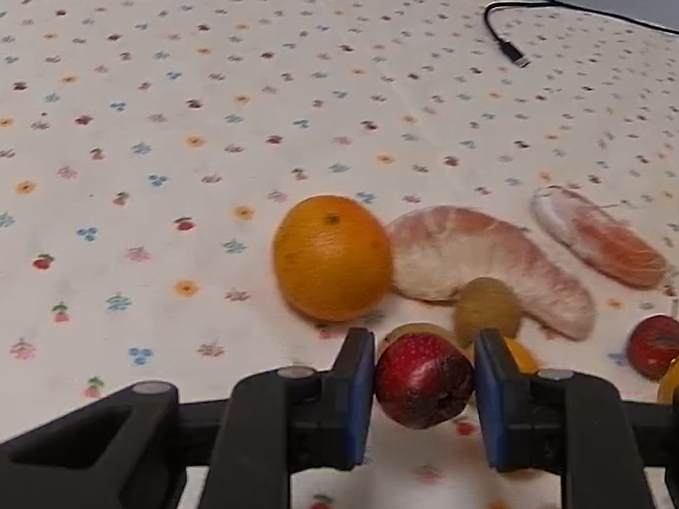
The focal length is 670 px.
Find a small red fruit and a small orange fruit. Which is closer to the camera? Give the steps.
Small red fruit: pixel (659, 338), depth ≈ 24.2 cm
Small orange fruit: pixel (333, 266), depth ≈ 20.7 cm
Depths: 20.7 < 24.2
Closer to the camera: small orange fruit
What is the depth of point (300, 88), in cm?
34.2
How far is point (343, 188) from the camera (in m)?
0.284
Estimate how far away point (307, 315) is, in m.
0.221
